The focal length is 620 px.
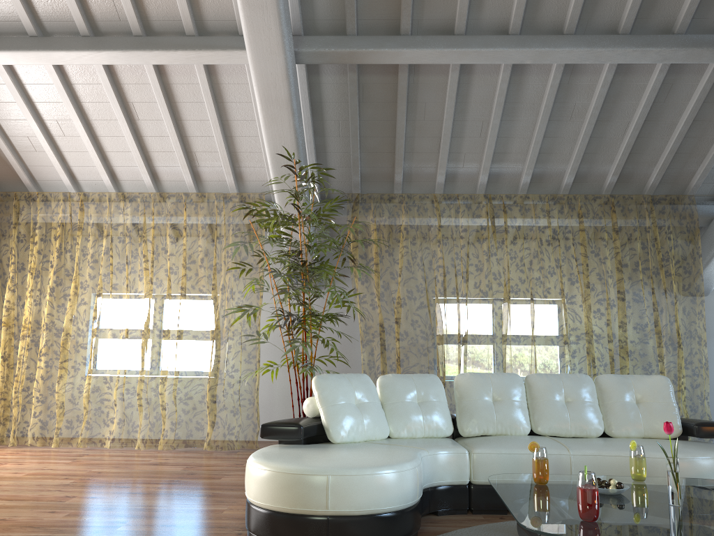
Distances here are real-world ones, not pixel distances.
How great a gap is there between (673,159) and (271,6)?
414cm

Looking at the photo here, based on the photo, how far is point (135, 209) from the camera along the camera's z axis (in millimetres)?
14382

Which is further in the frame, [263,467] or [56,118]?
[56,118]

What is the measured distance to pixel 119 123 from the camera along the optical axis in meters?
5.72

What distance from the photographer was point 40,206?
48.6 ft

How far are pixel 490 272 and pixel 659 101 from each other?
539 cm

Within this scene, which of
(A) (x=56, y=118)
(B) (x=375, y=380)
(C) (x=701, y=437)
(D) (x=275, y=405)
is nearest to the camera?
(C) (x=701, y=437)

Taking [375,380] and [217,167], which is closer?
[217,167]

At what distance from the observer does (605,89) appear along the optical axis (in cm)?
527

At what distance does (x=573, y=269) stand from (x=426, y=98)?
7.02 meters

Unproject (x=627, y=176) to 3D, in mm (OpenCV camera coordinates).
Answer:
(2716, -915, 6215)

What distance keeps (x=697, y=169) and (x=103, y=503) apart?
5.94m

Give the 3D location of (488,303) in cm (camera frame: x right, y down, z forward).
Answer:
(248, 67, 1168)

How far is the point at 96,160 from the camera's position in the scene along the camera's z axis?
613 cm

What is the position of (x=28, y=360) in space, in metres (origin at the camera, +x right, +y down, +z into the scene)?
(-7.70, 2.17, 14.52)

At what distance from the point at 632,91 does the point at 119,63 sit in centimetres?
431

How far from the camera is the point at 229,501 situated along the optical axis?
3804mm

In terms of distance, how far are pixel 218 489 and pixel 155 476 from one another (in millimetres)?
727

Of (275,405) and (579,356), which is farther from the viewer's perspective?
(579,356)

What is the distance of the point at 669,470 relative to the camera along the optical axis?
8.11ft

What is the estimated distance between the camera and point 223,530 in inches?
124

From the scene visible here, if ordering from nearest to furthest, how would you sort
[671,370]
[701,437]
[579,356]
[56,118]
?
[701,437]
[56,118]
[671,370]
[579,356]

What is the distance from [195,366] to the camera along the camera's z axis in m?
13.6
